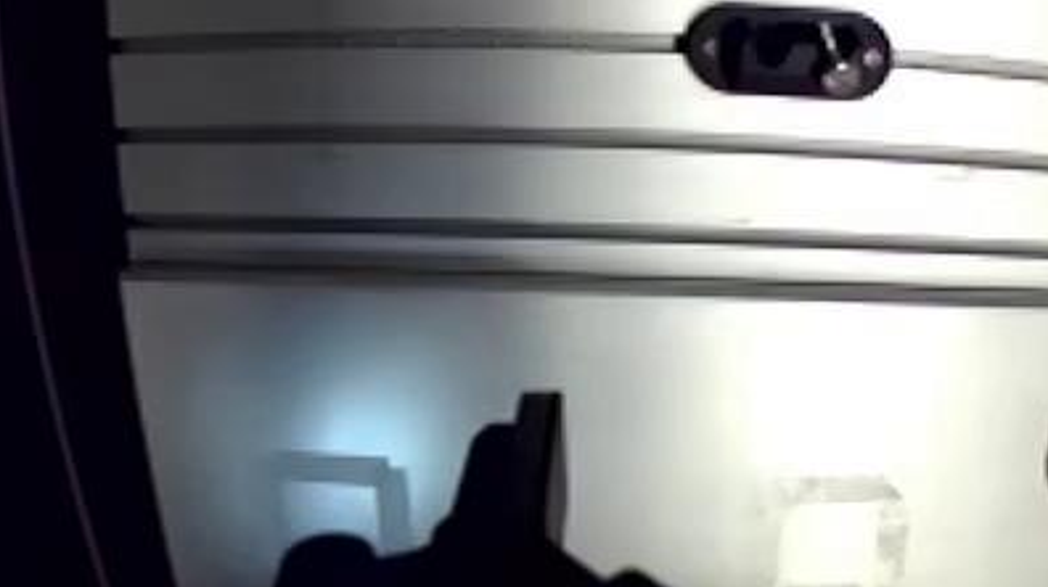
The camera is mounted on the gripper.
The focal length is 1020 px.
Euclidean the low black oval holder near column 789, row 48–the bolt near column 866, row 56: 41 mm
the low black oval holder near column 789, row 48 measured length: 109 mm
